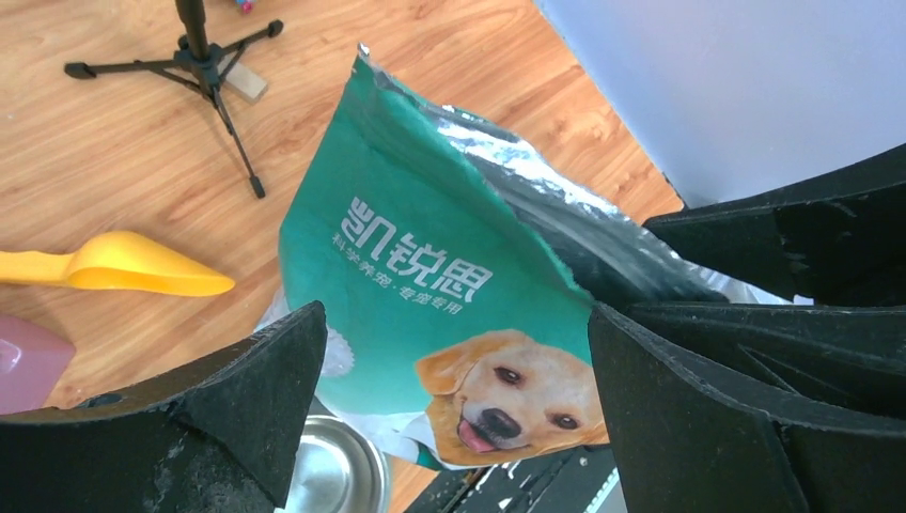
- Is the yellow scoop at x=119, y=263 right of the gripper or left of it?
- left
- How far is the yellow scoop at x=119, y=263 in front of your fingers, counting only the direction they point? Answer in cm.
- ~13.9 cm
